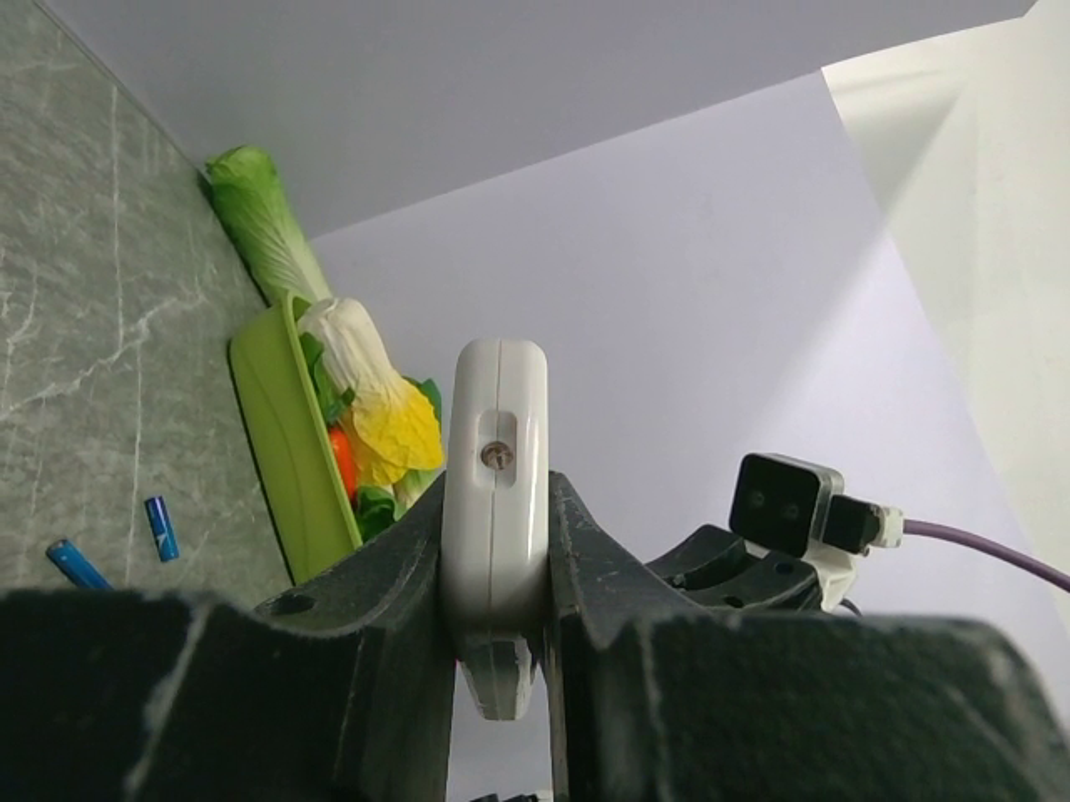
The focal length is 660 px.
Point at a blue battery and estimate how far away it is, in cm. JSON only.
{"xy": [154, 505], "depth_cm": 43.1}
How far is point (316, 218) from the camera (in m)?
0.941
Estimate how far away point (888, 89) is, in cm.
103.6
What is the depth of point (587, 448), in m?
0.890
